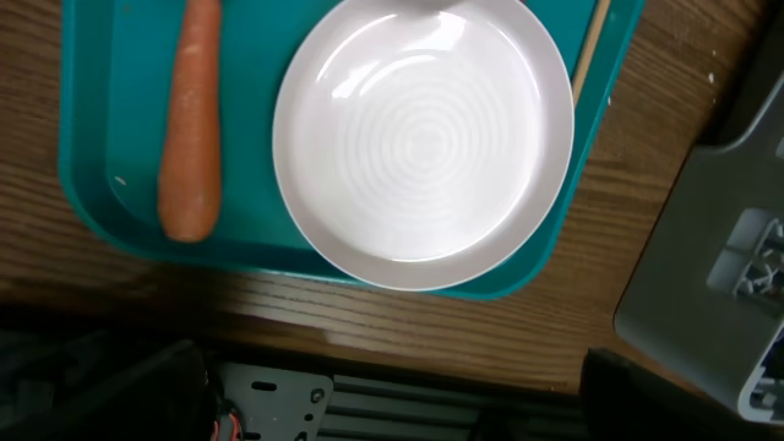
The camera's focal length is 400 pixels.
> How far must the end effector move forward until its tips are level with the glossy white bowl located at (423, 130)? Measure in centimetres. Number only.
17.9
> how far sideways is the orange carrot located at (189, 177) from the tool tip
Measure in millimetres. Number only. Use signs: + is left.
104
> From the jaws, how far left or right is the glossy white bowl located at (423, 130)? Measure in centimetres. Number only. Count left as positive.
-1.9
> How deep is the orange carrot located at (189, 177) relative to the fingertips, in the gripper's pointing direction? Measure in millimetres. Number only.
122
